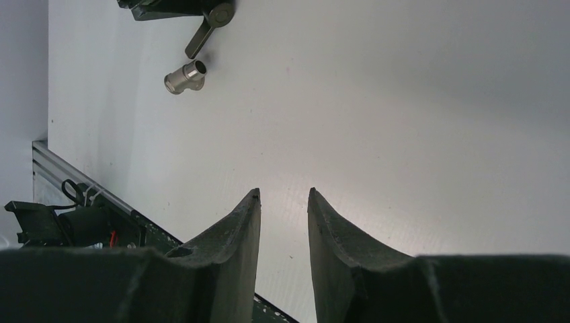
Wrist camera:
Q: Point (2, 192) and point (268, 17): which is further from the camera? Answer in a sentence.
A: My answer is point (2, 192).
Q: Of point (150, 145) and point (48, 51), which lies nearer to the camera? Answer in a sentence.
A: That's point (150, 145).
Q: Which is closest to the camera between point (327, 104) and point (165, 230)? Tell me briefly.
A: Going with point (327, 104).
Q: how far away is point (378, 146) from the camera in this shot
Answer in a sentence.
A: I'd estimate 25.1 centimetres.
